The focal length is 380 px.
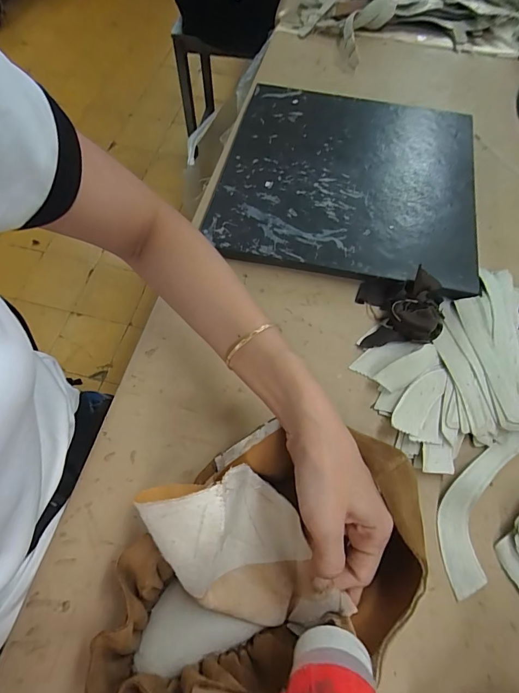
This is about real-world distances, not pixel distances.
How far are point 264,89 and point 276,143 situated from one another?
10.9 cm

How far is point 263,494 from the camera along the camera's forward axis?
30.1cm

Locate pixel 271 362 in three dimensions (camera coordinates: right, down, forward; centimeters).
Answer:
(0.8, 1.2, 27.5)

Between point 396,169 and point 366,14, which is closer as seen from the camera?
point 396,169

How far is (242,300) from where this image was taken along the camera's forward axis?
0.945 feet

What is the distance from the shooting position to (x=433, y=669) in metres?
0.282

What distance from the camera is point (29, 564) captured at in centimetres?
30.7

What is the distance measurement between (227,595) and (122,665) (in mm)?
87

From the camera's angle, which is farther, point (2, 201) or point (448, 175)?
point (448, 175)

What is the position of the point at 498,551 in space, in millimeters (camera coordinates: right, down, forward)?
(197, 169, 315)

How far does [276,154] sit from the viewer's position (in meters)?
0.487

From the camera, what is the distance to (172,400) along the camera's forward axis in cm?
36.7

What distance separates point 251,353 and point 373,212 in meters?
0.268

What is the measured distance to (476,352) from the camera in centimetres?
37.3

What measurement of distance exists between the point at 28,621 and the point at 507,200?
666 mm

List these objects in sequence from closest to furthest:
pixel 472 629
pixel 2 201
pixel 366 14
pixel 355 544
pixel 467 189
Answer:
pixel 2 201, pixel 355 544, pixel 472 629, pixel 467 189, pixel 366 14

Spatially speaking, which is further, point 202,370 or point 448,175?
point 448,175

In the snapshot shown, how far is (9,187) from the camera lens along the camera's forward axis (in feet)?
0.665

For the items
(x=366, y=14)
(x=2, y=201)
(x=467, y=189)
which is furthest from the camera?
(x=366, y=14)

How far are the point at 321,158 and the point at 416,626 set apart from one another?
1.622 feet

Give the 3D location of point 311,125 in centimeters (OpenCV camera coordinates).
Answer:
(7.0, -29.9, 51.5)

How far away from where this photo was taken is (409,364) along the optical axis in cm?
36.3

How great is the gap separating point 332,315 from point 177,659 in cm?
32.2
